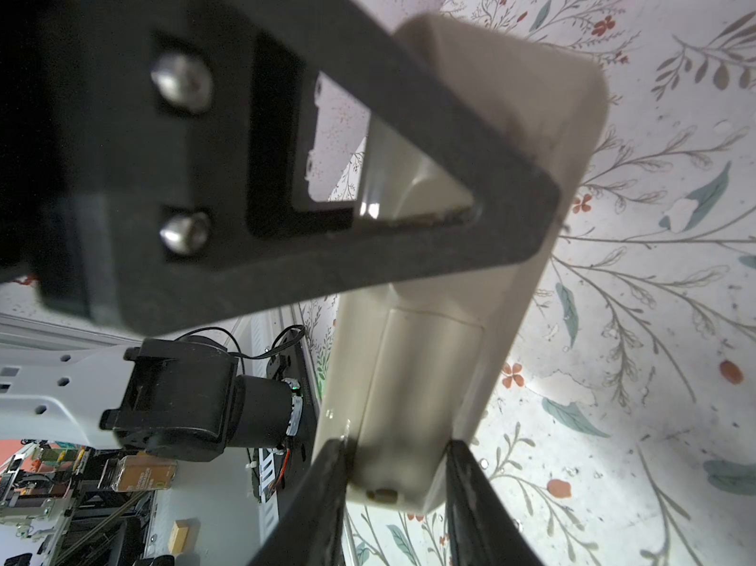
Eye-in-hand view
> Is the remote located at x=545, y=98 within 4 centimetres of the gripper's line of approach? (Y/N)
N.
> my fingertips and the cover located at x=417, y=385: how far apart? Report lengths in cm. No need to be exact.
About 3 centimetres.
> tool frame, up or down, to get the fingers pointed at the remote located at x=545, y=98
Up.
